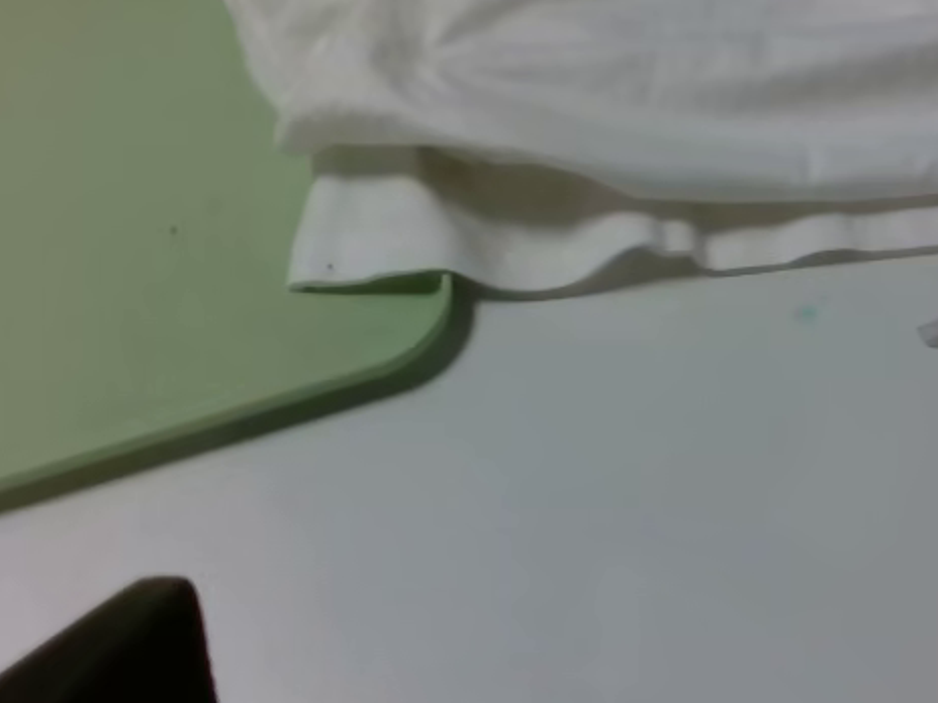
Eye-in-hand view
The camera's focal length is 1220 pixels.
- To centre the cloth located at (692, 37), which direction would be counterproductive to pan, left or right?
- left
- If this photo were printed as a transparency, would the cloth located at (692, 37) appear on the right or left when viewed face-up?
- right
